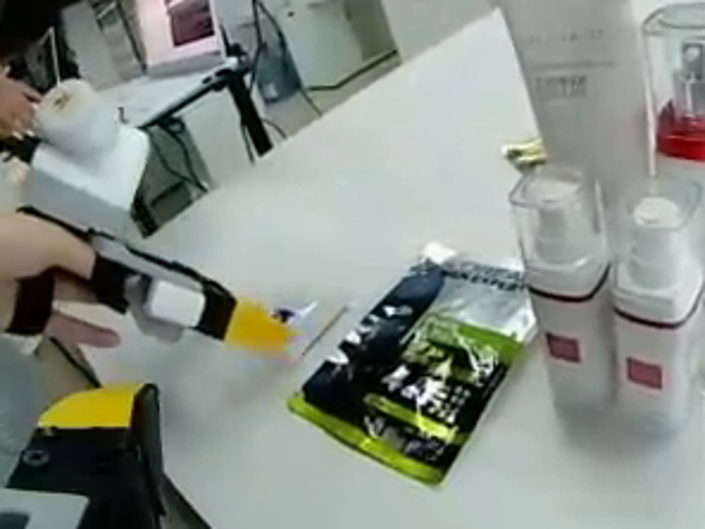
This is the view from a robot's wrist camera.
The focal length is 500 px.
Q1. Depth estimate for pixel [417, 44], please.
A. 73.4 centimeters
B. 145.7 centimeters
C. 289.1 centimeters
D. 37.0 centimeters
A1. C. 289.1 centimeters

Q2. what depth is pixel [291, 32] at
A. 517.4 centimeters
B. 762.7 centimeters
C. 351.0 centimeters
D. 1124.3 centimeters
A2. C. 351.0 centimeters

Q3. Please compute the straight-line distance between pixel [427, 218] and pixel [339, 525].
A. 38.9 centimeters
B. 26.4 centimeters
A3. B. 26.4 centimeters

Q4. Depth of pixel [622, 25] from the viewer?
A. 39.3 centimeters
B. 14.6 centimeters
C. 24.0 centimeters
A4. B. 14.6 centimeters

